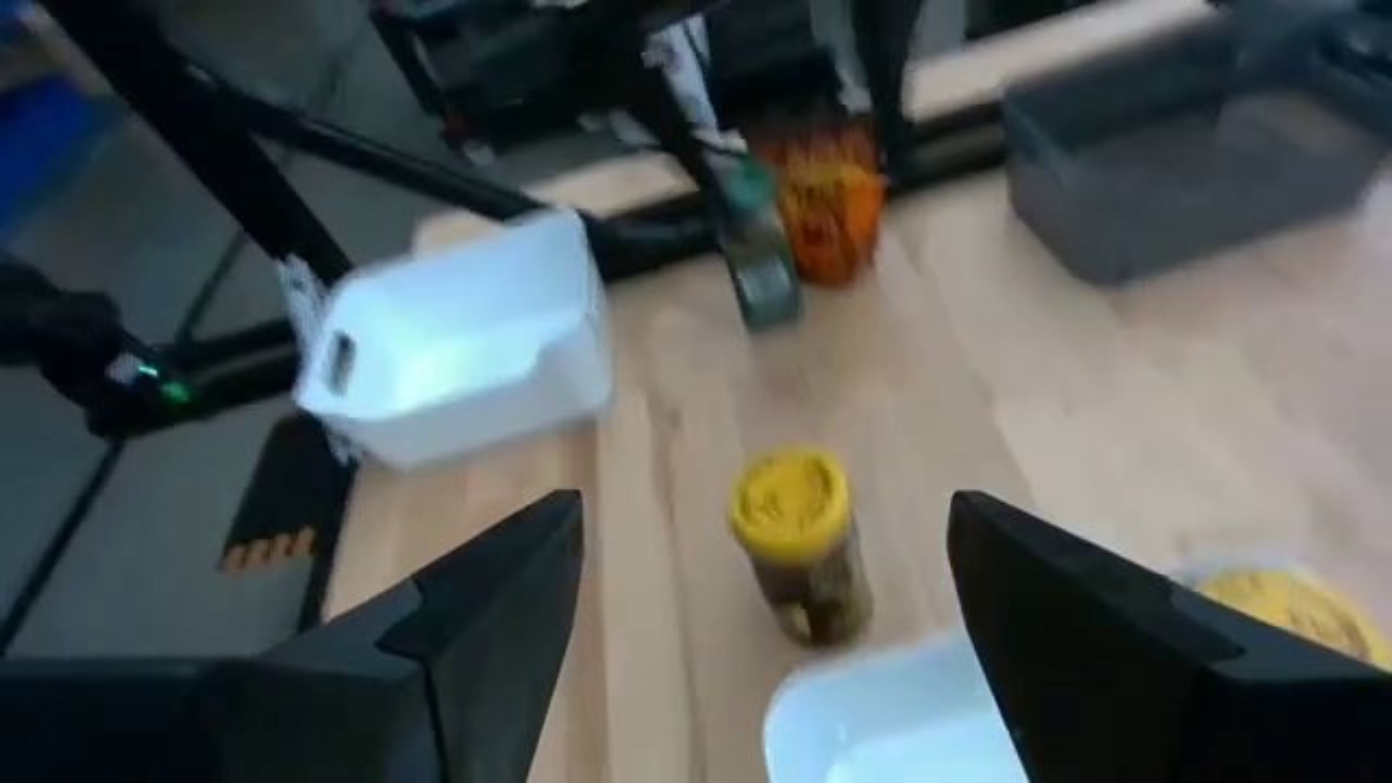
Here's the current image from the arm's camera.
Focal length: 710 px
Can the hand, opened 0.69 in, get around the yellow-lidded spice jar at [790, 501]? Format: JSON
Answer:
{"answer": false}
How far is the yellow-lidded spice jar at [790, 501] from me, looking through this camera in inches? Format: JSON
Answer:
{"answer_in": 10.7}
